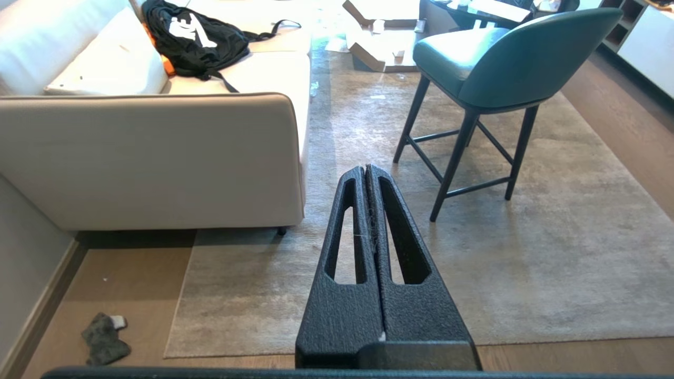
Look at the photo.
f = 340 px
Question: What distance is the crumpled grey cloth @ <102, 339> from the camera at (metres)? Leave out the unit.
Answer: 1.0

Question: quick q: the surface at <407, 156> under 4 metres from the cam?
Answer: yes

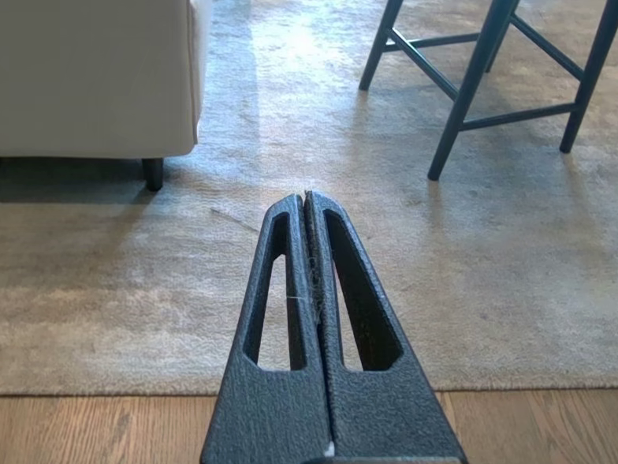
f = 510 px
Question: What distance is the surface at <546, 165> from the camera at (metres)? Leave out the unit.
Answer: 1.3

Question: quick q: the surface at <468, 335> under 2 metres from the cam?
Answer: yes

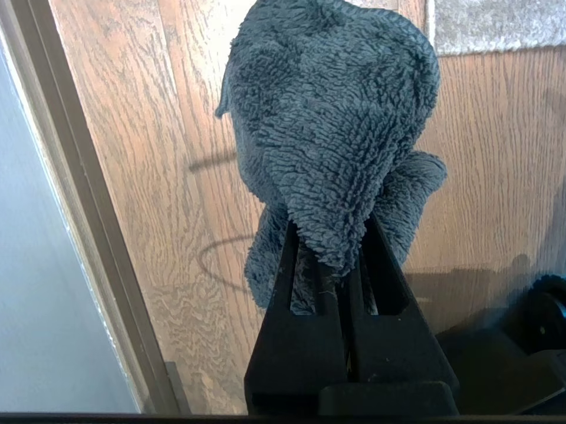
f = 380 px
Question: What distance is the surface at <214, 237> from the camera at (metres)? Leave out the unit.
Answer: 0.5

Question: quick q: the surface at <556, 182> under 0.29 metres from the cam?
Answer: no

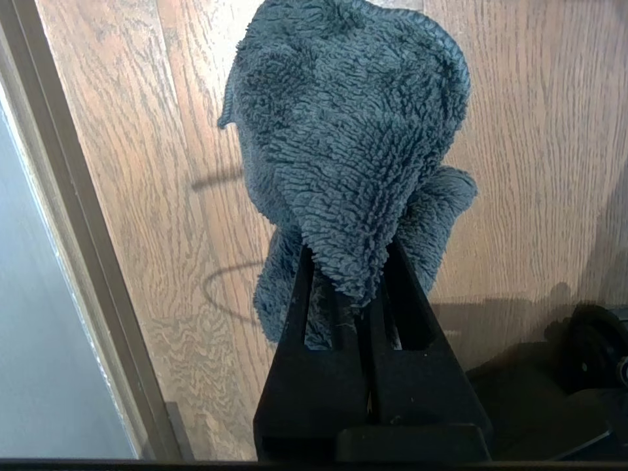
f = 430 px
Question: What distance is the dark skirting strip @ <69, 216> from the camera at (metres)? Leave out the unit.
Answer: 0.4

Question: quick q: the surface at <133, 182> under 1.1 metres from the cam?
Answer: yes

